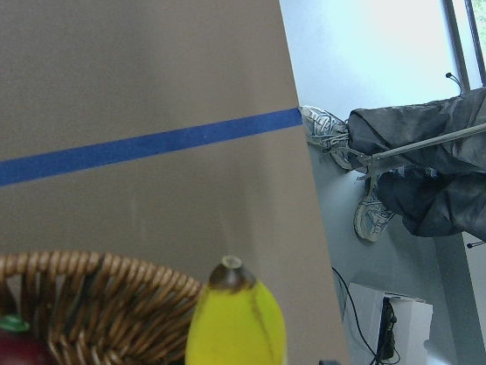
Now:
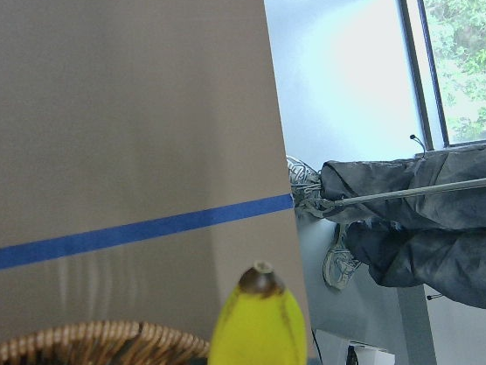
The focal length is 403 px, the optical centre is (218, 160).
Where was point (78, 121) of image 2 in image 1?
[22, 20]
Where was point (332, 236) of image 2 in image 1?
[363, 188]
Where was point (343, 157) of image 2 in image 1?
[371, 105]
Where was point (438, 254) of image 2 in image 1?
[478, 199]
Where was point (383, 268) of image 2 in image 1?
[418, 217]
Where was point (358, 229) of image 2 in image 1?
[390, 179]
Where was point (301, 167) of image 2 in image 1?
[326, 117]
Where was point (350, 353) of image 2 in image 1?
[385, 304]
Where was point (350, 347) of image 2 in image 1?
[386, 299]
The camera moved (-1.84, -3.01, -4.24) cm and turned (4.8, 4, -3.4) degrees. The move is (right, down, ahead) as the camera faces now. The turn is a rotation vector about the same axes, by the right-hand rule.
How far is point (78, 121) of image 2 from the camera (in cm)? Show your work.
In image 1: (22, 20)
Lens distortion: small
Without the rotation = (22, 20) rotated by (-4.8, -4, 3.4) degrees = (0, 40)
Shift in y = 40 - 121 = -81 px
Pixels from centre = 40 - 160 = -120 px
Depth = (focal length × move down - pixels from centre × move ahead) / shift = (403 × (-3.01) - (-120) × (-4.24)) / (-81) = (-1213.03 - 508.8) / (-81) = -1721.83 / (-81) = 21.3 cm
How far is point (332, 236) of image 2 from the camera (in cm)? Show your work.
In image 1: (363, 188)
Lens distortion: small
Without the rotation = (363, 188) rotated by (-4.8, -4, 3.4) degrees = (330, 229)
Shift in y = 229 - 236 = -7 px, too small to triangulate
Depth by eye ≈ 134.6 cm
